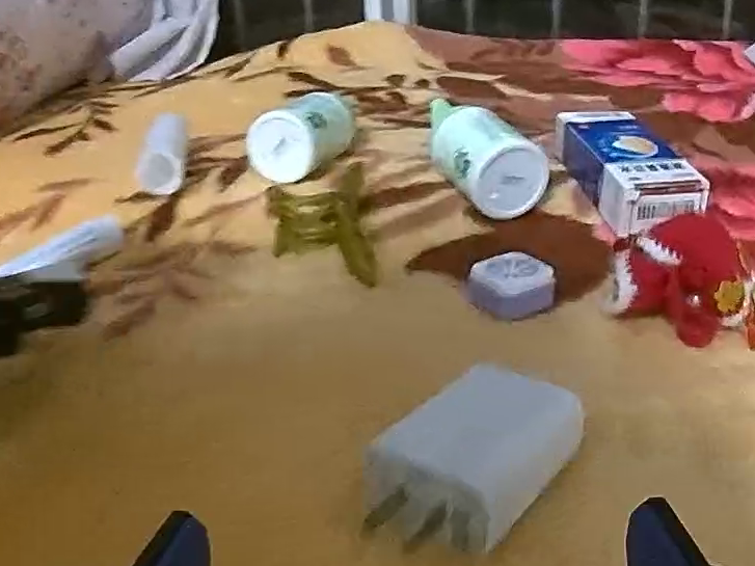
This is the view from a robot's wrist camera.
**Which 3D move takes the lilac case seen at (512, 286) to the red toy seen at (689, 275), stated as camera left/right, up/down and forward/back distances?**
Right 6.7 centimeters, then up 0.2 centimeters, then back 3.4 centimeters

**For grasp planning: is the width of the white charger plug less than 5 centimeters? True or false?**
True

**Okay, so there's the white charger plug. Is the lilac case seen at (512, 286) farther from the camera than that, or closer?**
Farther

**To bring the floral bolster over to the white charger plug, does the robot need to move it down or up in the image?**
Down

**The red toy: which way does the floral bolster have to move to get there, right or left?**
Right

